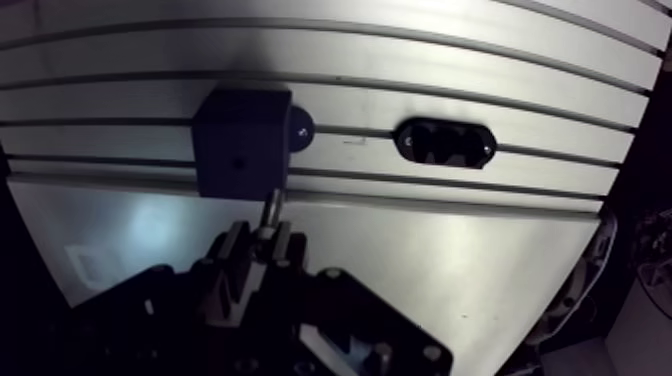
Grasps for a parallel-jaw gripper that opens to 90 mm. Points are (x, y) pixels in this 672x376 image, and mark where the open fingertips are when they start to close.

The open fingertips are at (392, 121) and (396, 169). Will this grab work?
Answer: No

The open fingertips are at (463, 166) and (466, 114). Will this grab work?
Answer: Yes

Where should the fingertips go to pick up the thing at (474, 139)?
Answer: [[449, 171], [455, 108]]

